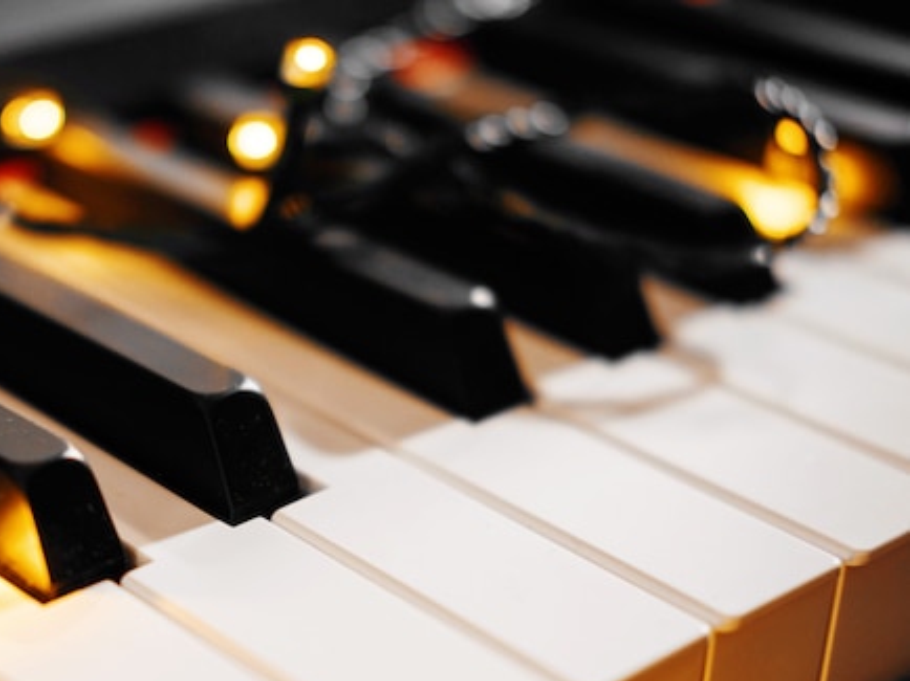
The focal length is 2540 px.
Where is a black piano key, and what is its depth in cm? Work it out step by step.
Position in the image: (323, 286)
Edges: (55, 156), (529, 394)
Size in pixels = sqrt((529 - 55)**2 + (394 - 156)**2) = 530 px
True size ~ 7.9 cm
Depth = focal length * true size / size in pixels = 2540 * 7.9 / 530 = 37.9 cm
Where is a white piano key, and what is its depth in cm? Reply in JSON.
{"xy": [586, 489], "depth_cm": 34.2}
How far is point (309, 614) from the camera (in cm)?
31.3
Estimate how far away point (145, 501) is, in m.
0.337
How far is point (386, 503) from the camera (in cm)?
33.7
